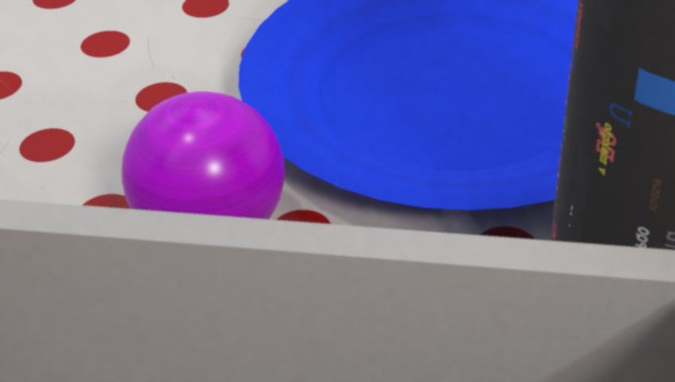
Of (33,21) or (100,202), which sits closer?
(100,202)

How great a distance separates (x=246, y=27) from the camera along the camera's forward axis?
52.4 cm

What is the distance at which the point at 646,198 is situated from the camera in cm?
29.8

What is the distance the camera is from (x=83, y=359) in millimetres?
268

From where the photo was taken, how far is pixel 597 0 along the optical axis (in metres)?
0.283

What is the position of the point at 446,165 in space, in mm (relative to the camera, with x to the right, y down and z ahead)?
(42, -10, 436)

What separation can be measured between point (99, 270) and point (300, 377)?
0.169 feet

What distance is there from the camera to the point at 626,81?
0.928 feet

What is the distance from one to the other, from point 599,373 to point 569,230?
9.3cm

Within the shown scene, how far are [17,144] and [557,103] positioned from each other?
0.220 meters

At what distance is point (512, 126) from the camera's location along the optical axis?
453mm

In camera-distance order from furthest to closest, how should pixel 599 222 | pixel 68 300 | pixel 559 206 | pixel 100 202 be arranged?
pixel 100 202 → pixel 559 206 → pixel 599 222 → pixel 68 300

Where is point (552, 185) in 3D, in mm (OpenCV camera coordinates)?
(76, -2, 406)

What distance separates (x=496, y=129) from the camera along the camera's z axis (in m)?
0.452

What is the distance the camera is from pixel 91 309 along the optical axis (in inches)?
10.07

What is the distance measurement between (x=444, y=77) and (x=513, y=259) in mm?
258

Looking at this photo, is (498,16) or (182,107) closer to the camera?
(182,107)
